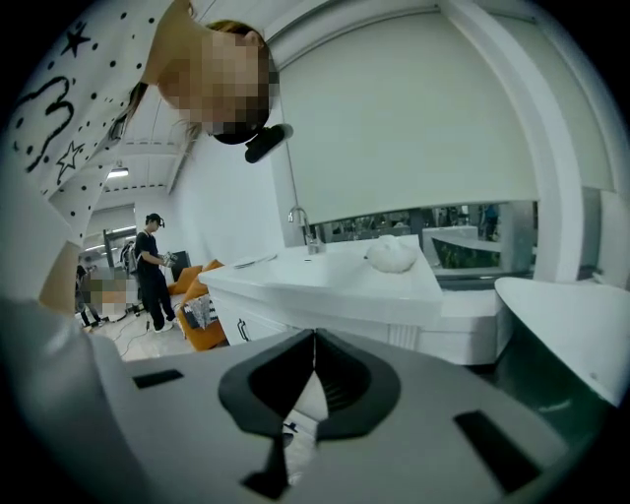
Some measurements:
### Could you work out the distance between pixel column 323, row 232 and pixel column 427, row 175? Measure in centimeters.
90.3 cm

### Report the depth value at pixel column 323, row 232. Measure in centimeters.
132.2 cm

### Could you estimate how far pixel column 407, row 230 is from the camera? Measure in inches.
43.5 in

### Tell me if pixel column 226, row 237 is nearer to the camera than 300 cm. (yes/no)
Yes

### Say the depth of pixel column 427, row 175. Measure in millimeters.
615 mm

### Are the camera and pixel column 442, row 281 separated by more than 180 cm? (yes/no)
No

